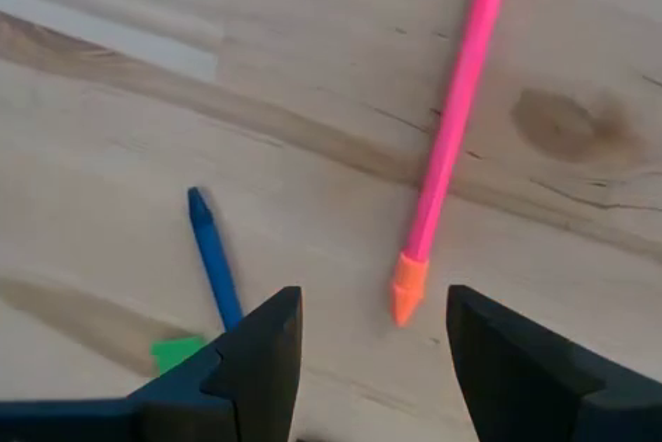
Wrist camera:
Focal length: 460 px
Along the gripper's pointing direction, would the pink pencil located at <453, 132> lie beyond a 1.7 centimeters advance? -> yes
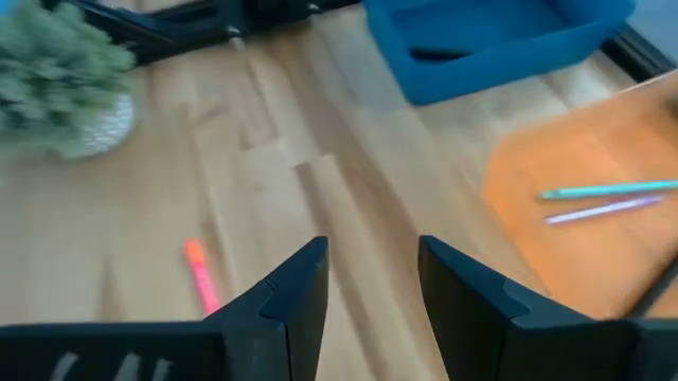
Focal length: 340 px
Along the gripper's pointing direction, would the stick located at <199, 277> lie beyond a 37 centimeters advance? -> no
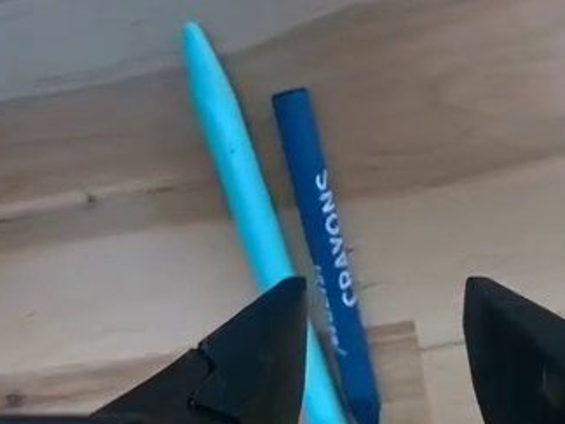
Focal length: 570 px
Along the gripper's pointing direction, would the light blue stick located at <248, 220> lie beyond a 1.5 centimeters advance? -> yes
